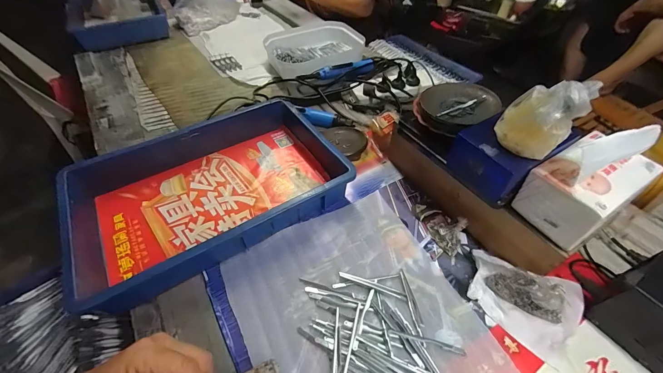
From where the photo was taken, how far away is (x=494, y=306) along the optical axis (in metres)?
0.42

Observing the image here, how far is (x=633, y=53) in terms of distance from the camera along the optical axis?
122.3 cm

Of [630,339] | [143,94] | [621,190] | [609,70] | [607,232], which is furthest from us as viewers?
[609,70]

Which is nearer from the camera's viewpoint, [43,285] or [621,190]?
[621,190]

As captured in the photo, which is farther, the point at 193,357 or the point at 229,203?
the point at 229,203

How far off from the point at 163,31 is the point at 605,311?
1.35 meters

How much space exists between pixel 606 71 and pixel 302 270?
1.67 m

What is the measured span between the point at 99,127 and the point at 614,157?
0.97 meters

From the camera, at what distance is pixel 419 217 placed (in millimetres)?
533

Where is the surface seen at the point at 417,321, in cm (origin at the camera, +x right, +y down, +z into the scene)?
(11.9, 18.8, 40.7)

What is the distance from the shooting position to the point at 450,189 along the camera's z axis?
50.9 centimetres

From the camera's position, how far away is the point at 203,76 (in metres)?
0.86

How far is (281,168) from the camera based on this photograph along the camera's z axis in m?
0.61

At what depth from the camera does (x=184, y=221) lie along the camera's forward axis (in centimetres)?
51.8

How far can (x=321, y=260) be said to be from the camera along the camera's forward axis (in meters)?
0.48

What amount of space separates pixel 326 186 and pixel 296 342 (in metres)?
0.23

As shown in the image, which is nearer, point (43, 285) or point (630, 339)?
point (630, 339)

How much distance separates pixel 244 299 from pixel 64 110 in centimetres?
116.2

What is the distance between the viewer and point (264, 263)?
47.3 centimetres

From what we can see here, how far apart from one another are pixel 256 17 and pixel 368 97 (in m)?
0.77

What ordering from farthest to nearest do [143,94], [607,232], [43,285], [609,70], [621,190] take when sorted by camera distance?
1. [609,70]
2. [143,94]
3. [43,285]
4. [607,232]
5. [621,190]

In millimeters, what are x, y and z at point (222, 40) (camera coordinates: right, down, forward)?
(-411, -553, 1103)

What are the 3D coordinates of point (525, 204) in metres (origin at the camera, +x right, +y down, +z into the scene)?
(0.263, 0.024, 0.396)
